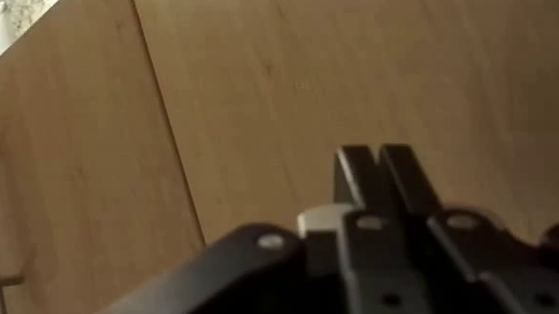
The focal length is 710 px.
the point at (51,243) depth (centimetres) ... 61.5
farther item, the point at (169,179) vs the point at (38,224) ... point at (38,224)
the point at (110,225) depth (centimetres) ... 56.2
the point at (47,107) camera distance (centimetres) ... 62.3
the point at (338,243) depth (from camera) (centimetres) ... 12.7
